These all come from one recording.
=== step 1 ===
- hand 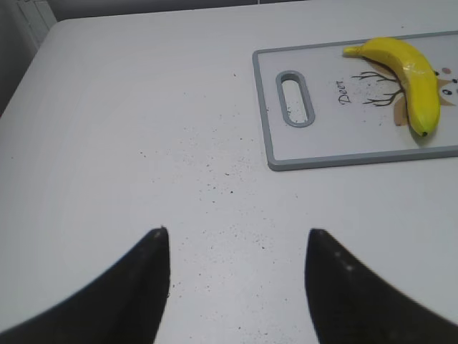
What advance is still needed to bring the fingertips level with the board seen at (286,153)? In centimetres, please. 29.4 centimeters
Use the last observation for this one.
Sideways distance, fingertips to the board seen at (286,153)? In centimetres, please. right 6.2 centimeters
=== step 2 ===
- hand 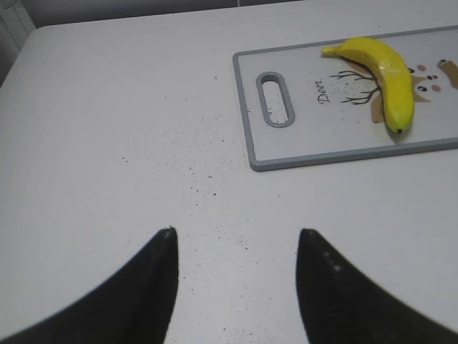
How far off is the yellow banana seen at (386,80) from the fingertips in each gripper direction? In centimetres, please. right 19.1 centimeters, then up 1.2 centimeters, then forward 35.3 centimeters
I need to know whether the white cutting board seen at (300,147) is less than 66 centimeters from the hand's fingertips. yes
